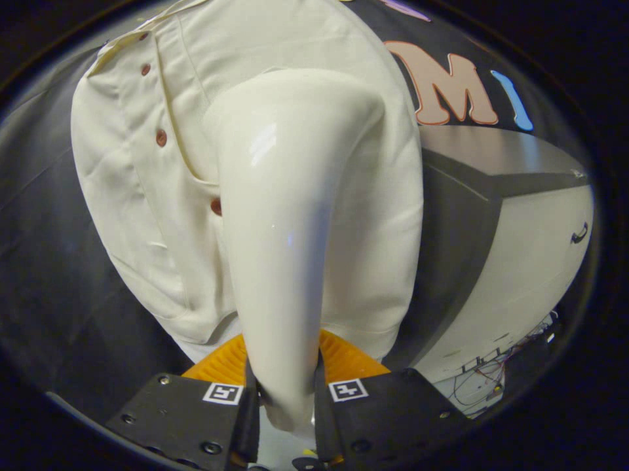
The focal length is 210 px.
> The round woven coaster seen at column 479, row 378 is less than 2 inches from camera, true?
I'd need a view that shows the round woven coaster, and this one doesn't.
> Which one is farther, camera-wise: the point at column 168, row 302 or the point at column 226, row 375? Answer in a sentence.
The point at column 168, row 302 is the more distant one.
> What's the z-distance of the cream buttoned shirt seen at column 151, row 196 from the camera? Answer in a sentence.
That's 5.6 inches.
